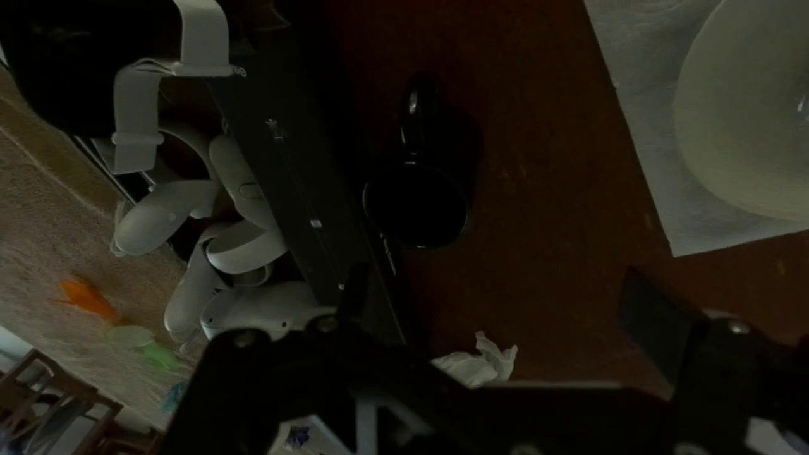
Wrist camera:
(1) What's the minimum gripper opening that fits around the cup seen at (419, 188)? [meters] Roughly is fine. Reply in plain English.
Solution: The breadth of the cup seen at (419, 188) is about 0.07 meters.
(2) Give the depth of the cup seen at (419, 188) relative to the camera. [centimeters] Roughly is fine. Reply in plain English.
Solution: Along the camera's viewing axis, the cup seen at (419, 188) is 37 centimeters out.
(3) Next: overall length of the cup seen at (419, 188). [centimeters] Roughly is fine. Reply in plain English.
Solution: Judging from the image, the cup seen at (419, 188) is about 12 centimeters long.
